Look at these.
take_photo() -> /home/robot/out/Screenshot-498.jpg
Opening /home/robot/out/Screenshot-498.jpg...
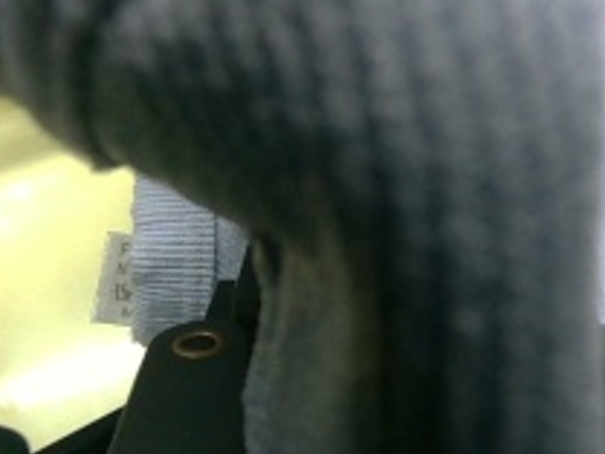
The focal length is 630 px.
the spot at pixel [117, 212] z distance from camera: 22.1 cm
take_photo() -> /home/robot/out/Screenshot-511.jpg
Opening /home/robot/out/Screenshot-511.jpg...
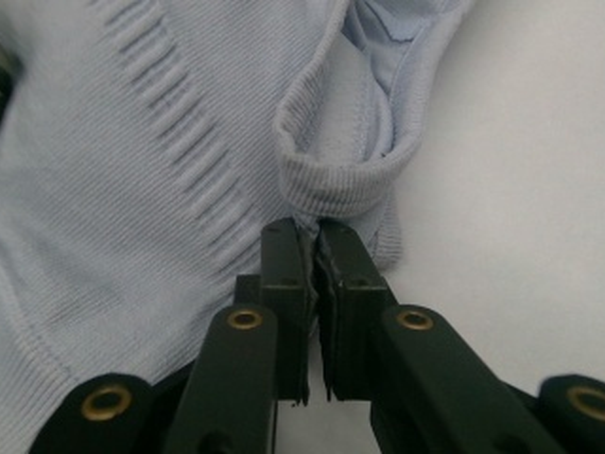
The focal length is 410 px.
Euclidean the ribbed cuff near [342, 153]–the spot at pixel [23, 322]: 8.1 cm
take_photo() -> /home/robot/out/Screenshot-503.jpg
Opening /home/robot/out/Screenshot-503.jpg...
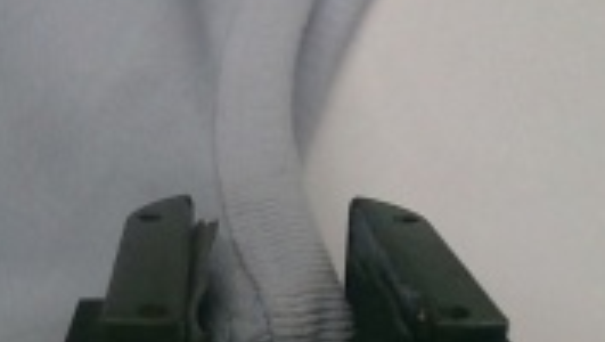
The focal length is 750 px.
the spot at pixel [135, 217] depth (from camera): 9.6 cm
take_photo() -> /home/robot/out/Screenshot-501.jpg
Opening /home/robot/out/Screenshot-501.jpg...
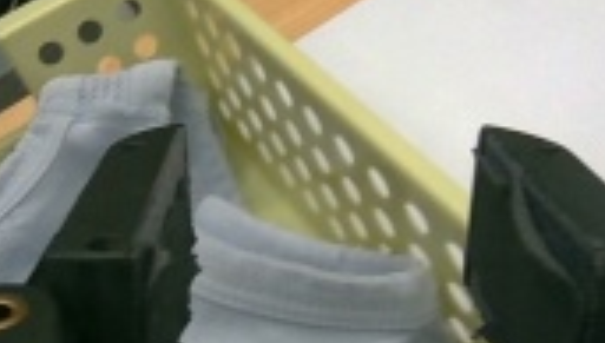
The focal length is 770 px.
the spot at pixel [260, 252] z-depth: 18.2 cm
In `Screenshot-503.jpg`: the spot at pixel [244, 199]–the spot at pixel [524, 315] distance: 6.1 cm
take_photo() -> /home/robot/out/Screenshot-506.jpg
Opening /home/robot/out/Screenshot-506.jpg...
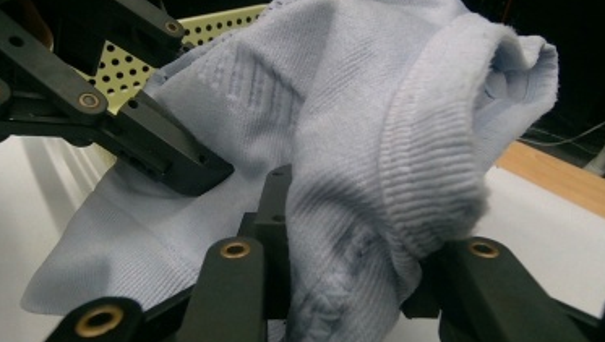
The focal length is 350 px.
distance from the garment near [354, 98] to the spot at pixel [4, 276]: 28.7 cm
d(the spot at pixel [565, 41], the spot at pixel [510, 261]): 182.9 cm
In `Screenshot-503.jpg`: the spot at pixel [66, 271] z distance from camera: 12.7 cm
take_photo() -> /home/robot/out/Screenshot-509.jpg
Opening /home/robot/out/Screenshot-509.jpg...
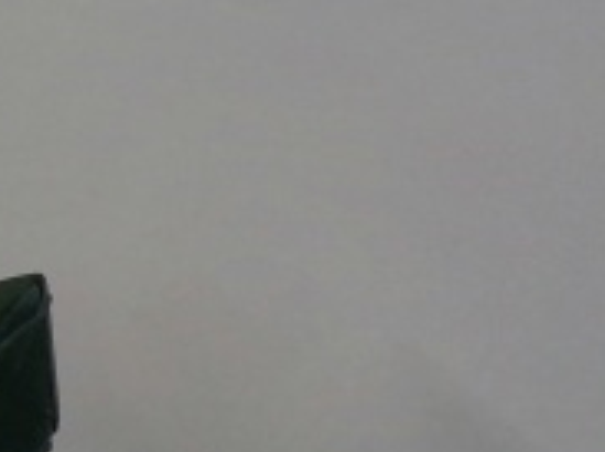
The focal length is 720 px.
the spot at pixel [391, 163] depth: 23.7 cm
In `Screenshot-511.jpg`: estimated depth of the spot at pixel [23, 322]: 8.4 cm
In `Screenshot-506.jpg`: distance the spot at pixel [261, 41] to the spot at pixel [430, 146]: 5.1 cm
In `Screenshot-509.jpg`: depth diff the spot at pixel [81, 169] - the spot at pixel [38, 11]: -6.2 cm
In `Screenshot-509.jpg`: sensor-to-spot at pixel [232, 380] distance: 16.7 cm
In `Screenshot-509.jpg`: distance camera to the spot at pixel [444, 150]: 24.8 cm
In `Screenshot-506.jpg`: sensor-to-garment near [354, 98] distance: 7.2 cm
